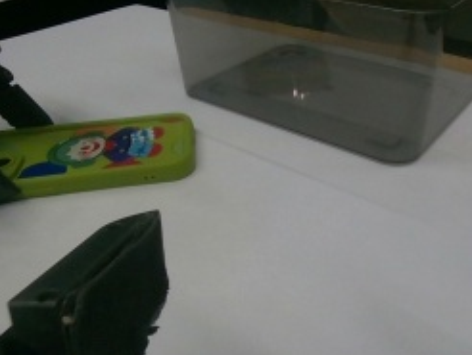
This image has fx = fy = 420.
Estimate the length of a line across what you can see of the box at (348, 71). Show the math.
Physical size ≈ 22.1 cm
Edge pixels: (183, 71), (459, 71)
Size in pixels = 459 - 183 = 276 px
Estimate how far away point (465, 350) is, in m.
0.174
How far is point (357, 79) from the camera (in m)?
0.262
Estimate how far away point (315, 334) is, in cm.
18.2
